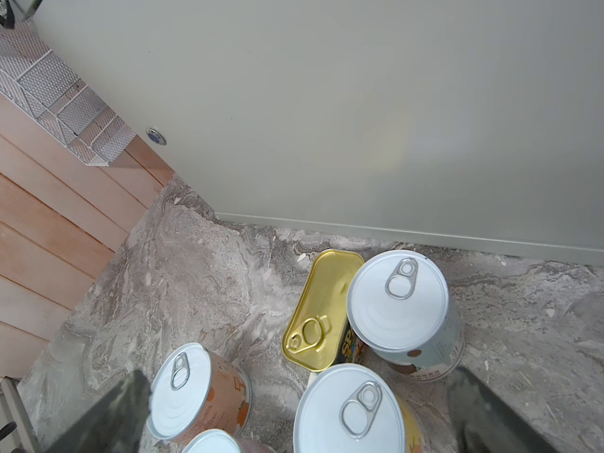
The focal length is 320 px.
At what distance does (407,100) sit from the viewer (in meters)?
0.197

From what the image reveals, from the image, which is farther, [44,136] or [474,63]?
[44,136]

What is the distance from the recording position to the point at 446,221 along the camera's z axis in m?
0.279

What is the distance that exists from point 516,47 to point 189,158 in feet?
1.163

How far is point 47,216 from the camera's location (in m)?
0.636

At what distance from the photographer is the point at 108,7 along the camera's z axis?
9.46 inches

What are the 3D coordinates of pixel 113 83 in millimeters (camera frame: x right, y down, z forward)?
(-204, -145, 332)

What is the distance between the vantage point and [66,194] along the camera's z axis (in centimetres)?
65.7

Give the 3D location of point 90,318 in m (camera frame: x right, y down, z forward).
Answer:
(-0.376, 0.152, 0.571)

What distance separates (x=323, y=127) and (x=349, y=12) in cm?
9.0

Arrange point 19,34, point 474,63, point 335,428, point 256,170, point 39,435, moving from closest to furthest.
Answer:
point 474,63
point 335,428
point 256,170
point 39,435
point 19,34

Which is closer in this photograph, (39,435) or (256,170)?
(256,170)

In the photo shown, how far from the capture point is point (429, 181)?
24.6 cm

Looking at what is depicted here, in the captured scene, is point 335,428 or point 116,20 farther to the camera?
point 116,20

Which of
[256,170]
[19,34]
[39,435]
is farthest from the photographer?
[19,34]

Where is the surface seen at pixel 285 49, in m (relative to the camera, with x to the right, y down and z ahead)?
(-0.011, -0.109, 0.202)

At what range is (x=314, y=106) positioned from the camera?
0.768 ft

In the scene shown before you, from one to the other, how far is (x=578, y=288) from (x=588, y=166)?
10.2cm

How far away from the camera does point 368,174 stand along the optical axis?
0.894 feet

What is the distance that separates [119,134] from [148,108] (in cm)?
32.2

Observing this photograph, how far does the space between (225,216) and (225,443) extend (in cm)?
31.6

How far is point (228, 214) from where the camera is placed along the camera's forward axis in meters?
0.497

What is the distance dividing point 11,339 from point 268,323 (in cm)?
58.6
